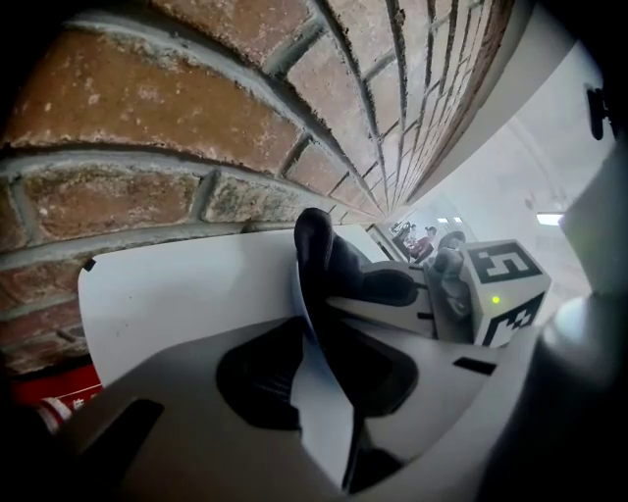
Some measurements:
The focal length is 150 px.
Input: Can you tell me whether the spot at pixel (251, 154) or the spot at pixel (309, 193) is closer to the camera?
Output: It looks like the spot at pixel (251, 154) is nearer.
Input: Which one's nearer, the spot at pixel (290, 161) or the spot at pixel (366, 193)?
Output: It's the spot at pixel (290, 161).
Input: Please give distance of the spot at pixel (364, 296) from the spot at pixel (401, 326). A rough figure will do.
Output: The distance is about 0.04 m.
